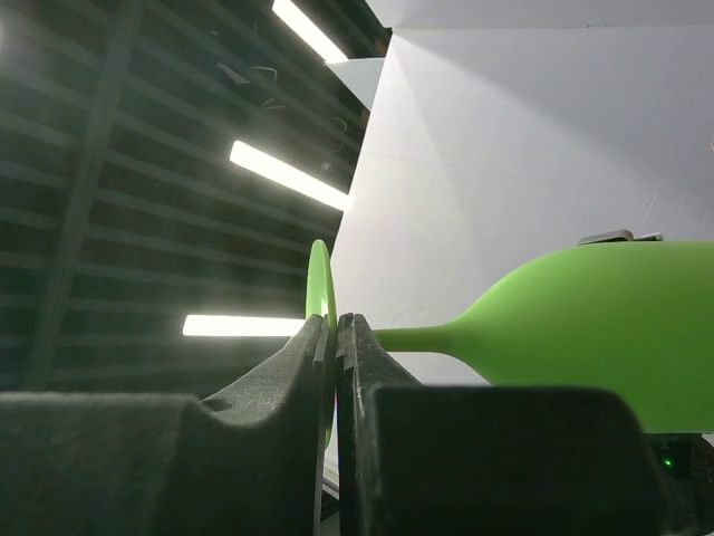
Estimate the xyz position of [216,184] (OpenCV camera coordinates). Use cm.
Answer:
(-66.0, -40.9, 205.2)

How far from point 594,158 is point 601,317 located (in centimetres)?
75.7

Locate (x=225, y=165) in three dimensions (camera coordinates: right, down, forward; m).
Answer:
(-0.621, -0.500, 2.061)

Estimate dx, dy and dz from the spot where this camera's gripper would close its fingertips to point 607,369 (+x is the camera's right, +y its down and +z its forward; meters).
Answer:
(0.097, 0.018, 0.005)

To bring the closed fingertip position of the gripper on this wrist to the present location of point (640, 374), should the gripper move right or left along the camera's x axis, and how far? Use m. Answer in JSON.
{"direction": "right", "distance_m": 0.108}

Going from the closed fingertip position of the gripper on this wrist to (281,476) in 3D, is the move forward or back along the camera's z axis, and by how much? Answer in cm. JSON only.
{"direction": "back", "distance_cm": 8.5}

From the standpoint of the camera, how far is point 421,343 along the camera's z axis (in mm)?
166

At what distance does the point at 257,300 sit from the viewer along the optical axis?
2501 mm

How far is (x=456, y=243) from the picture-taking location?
907 mm

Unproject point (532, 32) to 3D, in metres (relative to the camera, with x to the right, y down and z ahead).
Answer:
(0.349, -0.477, 0.867)

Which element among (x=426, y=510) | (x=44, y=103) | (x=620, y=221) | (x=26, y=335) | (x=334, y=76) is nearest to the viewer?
(x=426, y=510)

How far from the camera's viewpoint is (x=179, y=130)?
1.815m

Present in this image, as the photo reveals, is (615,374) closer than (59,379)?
Yes

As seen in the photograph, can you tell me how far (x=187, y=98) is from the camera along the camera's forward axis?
1803mm

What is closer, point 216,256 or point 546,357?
point 546,357

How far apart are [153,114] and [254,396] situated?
1.915m

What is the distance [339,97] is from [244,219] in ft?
3.052

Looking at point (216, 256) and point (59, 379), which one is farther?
point (216, 256)

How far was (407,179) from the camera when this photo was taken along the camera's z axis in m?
0.979

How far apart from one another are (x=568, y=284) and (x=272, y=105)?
2231mm

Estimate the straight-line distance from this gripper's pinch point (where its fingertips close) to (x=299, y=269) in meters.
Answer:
2.588

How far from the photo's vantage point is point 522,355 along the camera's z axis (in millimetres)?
161

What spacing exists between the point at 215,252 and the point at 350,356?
2.173 metres

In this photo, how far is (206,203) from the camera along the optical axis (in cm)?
203.5

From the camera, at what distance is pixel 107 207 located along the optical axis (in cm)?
166.6

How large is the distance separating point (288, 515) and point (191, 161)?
203.6cm

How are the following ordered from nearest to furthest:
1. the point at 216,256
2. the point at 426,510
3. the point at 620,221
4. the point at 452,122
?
the point at 426,510, the point at 620,221, the point at 452,122, the point at 216,256
